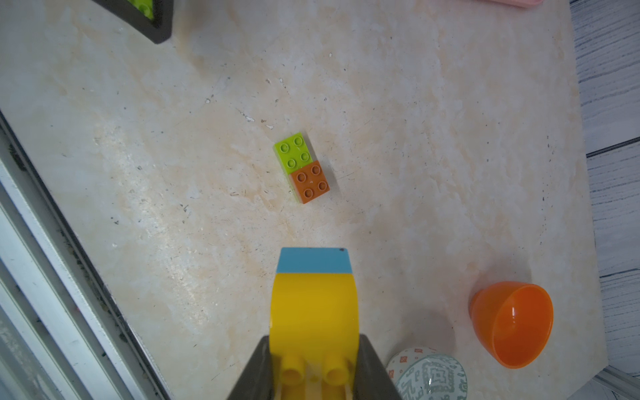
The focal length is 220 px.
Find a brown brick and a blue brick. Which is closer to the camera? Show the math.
Brown brick: pixel (310, 181), depth ~ 22.5 cm
Blue brick: pixel (313, 260), depth ~ 9.6 cm
Comparison: 9.6 < 22.5
Closer to the camera: blue brick
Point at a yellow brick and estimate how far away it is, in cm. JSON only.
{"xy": [313, 305], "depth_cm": 8.0}
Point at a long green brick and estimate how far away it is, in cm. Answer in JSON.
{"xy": [293, 151], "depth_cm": 23.5}
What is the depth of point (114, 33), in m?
0.202
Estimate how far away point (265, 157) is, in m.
0.245
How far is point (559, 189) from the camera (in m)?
0.373
